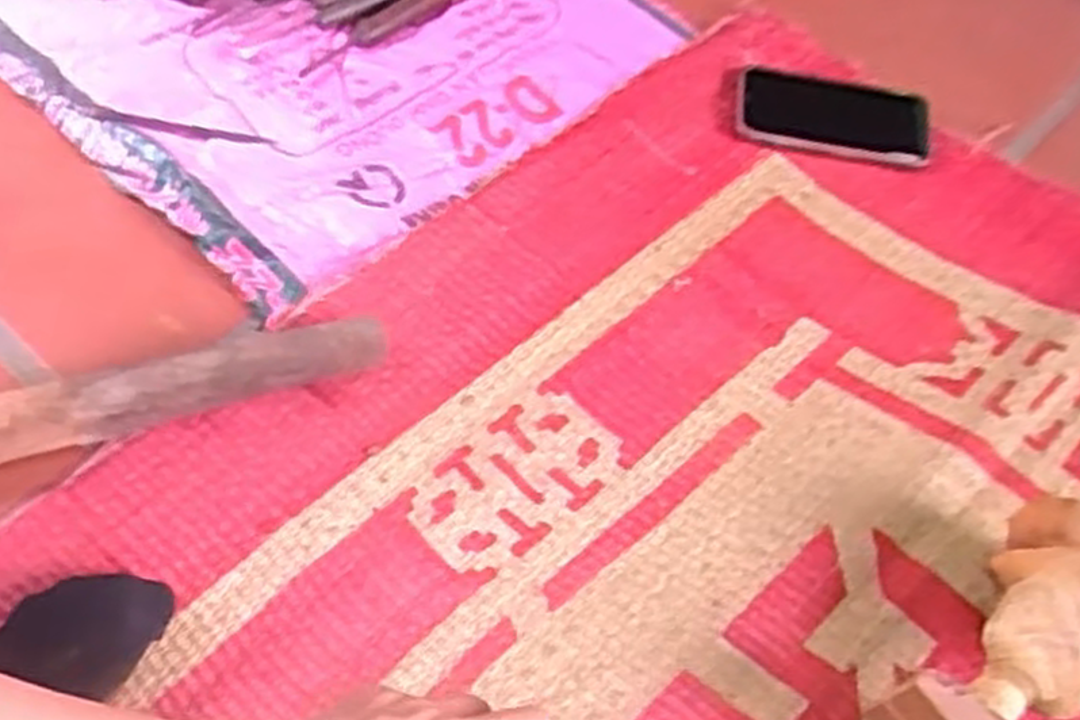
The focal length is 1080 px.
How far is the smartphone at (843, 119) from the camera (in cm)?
83.0
